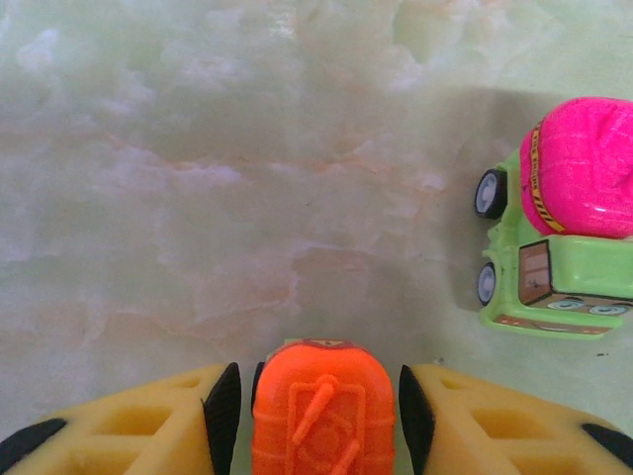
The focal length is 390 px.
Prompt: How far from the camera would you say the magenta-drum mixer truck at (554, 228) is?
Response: 0.08 m

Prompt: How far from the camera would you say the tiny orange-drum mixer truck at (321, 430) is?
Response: 0.06 m

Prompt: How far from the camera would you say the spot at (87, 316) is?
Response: 0.10 m

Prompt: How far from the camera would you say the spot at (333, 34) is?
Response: 0.11 m

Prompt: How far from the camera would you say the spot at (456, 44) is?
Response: 0.11 m

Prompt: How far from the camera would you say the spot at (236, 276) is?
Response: 0.10 m

